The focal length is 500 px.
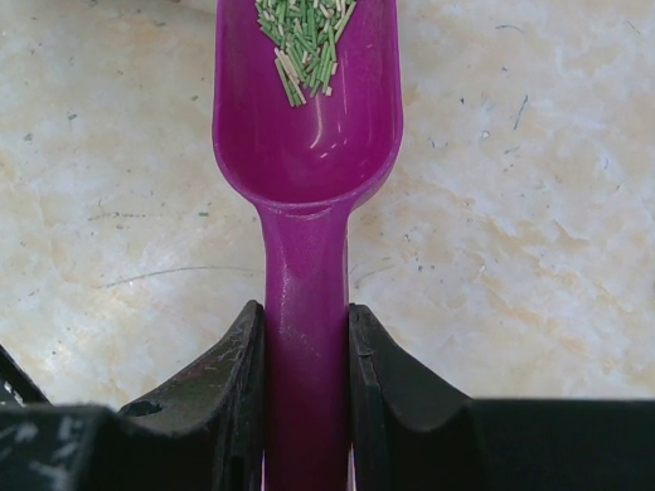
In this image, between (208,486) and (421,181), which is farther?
(421,181)

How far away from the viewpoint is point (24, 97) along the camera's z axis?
0.284 m

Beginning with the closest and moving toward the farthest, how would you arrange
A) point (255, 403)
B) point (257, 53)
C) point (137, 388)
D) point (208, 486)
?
point (208, 486)
point (255, 403)
point (257, 53)
point (137, 388)

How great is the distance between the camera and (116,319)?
284 millimetres

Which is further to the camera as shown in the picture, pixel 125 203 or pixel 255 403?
pixel 125 203

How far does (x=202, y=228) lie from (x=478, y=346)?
18.2cm

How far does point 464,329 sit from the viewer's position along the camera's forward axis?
30.3 centimetres

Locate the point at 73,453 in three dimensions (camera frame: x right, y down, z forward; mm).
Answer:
(-17, 14, 32)

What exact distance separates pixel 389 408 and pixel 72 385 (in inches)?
10.48

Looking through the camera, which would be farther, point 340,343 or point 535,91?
point 535,91

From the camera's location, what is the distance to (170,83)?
0.960 feet

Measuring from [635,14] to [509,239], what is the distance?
176 mm

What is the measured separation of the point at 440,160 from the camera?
1.004 ft

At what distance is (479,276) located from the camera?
305mm

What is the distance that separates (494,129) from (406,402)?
0.270 meters

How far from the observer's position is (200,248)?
290mm

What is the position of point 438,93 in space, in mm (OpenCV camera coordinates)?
(70, -95, 308)

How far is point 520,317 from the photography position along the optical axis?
307 millimetres

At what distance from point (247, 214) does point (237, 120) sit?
13.6cm

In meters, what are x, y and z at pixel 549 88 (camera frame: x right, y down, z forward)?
(0.143, -0.101, 0.315)

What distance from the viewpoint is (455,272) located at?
0.997 feet

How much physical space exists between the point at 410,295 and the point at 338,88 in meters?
0.160

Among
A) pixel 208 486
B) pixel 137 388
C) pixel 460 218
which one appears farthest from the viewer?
pixel 460 218
